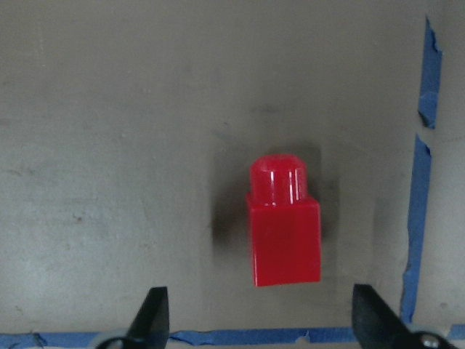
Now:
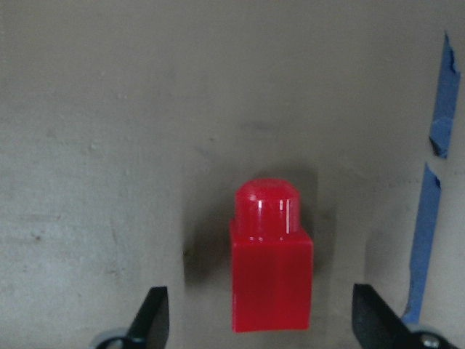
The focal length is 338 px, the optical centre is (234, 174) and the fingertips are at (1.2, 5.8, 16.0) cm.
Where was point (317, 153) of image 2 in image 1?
[319, 130]
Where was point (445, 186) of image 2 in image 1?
[434, 154]
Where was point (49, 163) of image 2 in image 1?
[86, 152]
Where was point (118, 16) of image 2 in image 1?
[140, 20]
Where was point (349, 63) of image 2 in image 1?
[344, 49]
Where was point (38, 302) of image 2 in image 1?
[82, 275]
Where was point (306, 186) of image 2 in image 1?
[312, 160]
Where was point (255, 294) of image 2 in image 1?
[272, 252]
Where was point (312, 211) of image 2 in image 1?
[318, 182]
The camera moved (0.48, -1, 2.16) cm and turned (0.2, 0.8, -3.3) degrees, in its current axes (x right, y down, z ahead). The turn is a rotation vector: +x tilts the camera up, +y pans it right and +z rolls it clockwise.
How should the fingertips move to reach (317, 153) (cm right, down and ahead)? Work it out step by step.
In image 1: (319, 130)
Lens distortion: small
Corrected for the turn = (319, 130) rotated by (-0.2, -0.8, 3.3) degrees = (316, 136)
Disparity in y = 136 - 153 = -17 px
Pixels from centre = 136 - 174 = -38 px
Depth = (focal length · move down - pixels from centre · move ahead) / disparity = (338 · (-1) - (-38) · 2.16) / (-17) = (-338 - (-82.08)) / (-17) = -255.92 / (-17) = 15.1 cm
Right of the camera = (x - centre x) · depth / focal length = (317 - 234) · 15.1 / 338 = 3.7 cm
Down from the camera = (y - centre y) · depth / focal length = (153 - 174) · 15.1 / 338 = -0.9 cm
From the fingertips = (right, down, depth) - fingertips = (3.7, -0.9, 15.1) - (1.2, 5.8, 16.0) = (2.5, -6.7, -0.9) cm
Is that point where the fingertips would close? no
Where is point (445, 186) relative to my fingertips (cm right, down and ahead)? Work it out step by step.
In image 1: (434, 154)
Lens distortion: small
Corrected for the turn = (434, 154) rotated by (-0.2, -0.8, 3.3) degrees = (428, 167)
Disparity in y = 167 - 186 = -19 px
Pixels from centre = 167 - 174 = -7 px
Depth = (focal length · move down - pixels from centre · move ahead) / disparity = (338 · (-1) - (-7) · 2.16) / (-19) = (-338 - (-15.12)) / (-19) = -322.88 / (-19) = 17.0 cm
Right of the camera = (x - centre x) · depth / focal length = (445 - 234) · 17.0 / 338 = 10.6 cm
Down from the camera = (y - centre y) · depth / focal length = (186 - 174) · 17.0 / 338 = 0.6 cm
From the fingertips = (right, down, depth) - fingertips = (10.6, 0.6, 17.0) - (1.2, 5.8, 16.0) = (9.4, -5.2, 1.0) cm
Is that point where the fingertips would close? no
